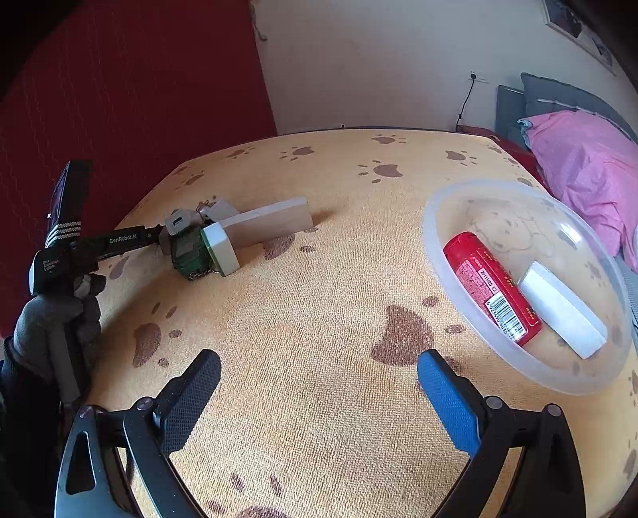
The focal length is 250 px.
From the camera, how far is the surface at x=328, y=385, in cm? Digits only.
14

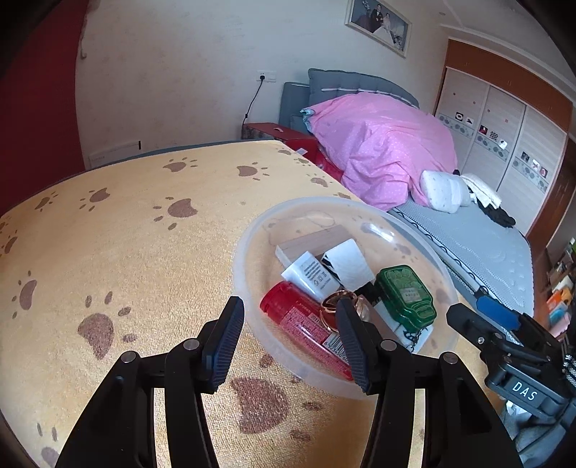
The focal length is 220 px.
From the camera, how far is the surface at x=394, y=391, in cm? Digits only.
5

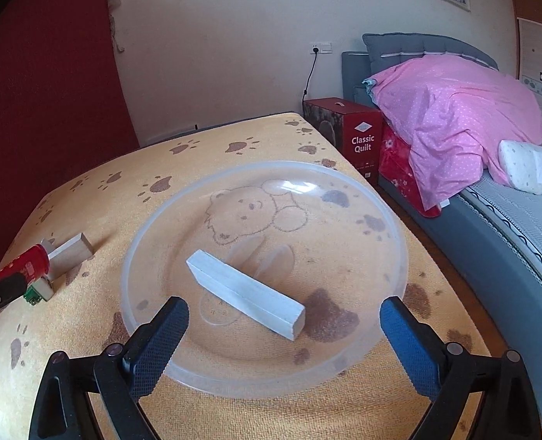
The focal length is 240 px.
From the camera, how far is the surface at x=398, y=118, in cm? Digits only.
109

